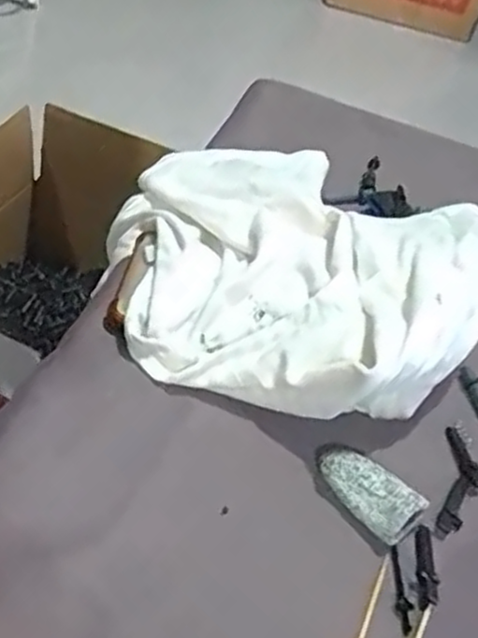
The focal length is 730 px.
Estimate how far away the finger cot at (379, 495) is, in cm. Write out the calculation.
Edge pixels: (317, 450), (414, 528)
Physical span ~ 5.5 cm
Span in pixels = sqrt((414 - 317)**2 + (528 - 450)**2) = 124 px
Depth = focal length * physical span / span in pixels = 730 * 5.5 / 124 = 32.4 cm
